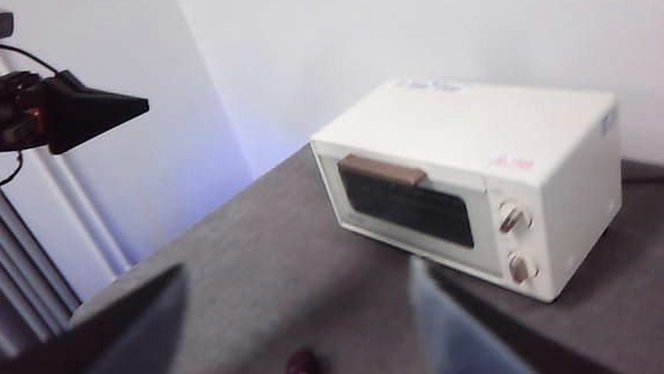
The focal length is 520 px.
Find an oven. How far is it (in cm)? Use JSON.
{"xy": [468, 189], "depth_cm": 59.9}
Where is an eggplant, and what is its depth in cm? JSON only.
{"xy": [300, 369], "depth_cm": 63.6}
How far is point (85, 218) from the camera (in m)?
1.542
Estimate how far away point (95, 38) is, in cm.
142.2
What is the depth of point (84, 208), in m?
1.531
